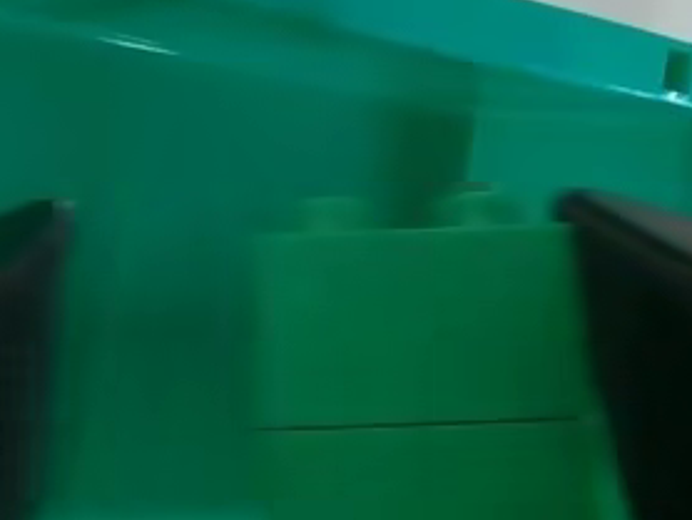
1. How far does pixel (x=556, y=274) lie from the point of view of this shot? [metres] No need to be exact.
roughly 0.10m
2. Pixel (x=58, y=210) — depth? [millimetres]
roughly 96mm
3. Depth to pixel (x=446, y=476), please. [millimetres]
roughly 106mm
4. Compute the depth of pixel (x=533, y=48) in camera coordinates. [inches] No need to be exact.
roughly 5in
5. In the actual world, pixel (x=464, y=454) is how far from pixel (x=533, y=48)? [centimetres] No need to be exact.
roughly 6cm
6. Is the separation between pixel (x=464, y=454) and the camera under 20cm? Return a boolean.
true
